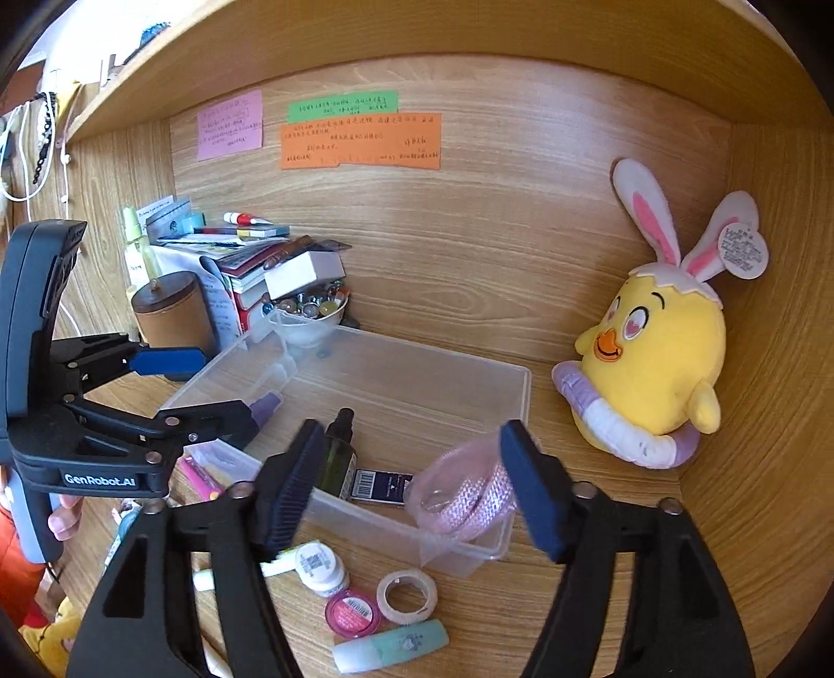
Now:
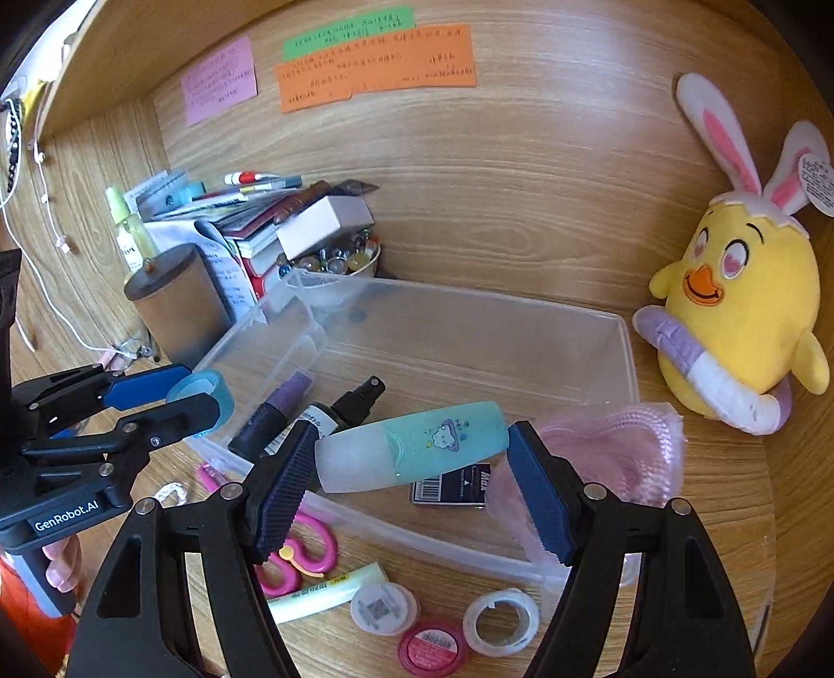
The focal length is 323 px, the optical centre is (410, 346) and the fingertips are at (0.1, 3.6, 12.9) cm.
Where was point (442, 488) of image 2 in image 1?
[374, 489]
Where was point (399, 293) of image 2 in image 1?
[358, 339]
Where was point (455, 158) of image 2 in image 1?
[416, 228]
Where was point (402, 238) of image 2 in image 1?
[367, 291]
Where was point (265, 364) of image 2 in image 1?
[243, 383]
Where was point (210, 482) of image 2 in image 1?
[193, 474]
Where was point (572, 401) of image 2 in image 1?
[480, 433]
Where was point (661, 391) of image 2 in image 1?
[567, 431]
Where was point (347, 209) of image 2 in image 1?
[324, 264]
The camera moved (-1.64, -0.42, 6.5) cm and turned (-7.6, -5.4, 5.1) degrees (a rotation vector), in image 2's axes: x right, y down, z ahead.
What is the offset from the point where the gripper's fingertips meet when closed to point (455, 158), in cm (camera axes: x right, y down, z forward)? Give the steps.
Match in image 1: (416, 228)
Lens distortion: too large to triangulate
Estimated depth ≈ 26.2 cm
Right of the camera ≈ 4.1 cm
Down from the camera ≈ -17.5 cm
From the fingertips = (right, down, depth) - fingertips = (4.1, -17.5, 26.2) - (0.1, 3.6, 12.9) = (4.0, -21.1, 13.3) cm
Between the fingers? no
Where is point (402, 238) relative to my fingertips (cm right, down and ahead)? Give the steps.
Match in image 1: (367, 291)
Lens distortion: too large to triangulate
Estimated depth ≈ 33.7 cm
Right of the camera ≈ -0.9 cm
Down from the camera ≈ -11.7 cm
From the fingertips = (right, down, depth) - fingertips = (-0.9, -11.7, 33.7) - (0.1, 3.6, 12.9) = (-1.0, -15.3, 20.8) cm
Between the fingers? no
